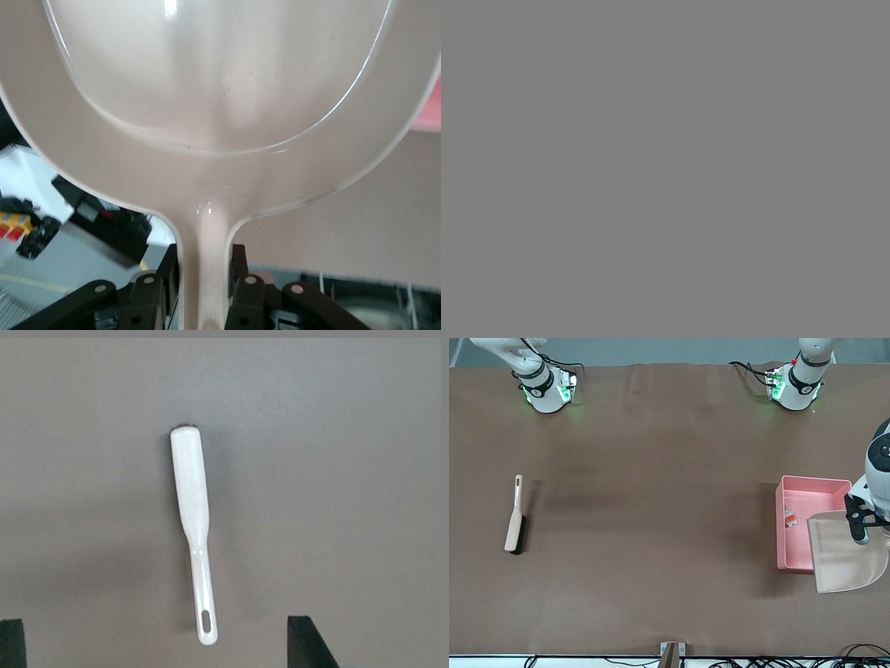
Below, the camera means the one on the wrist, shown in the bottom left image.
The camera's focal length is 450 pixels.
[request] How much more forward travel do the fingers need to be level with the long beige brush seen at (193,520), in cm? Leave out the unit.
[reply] 40.9
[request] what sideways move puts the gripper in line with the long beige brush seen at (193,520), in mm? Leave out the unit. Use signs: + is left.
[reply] -24
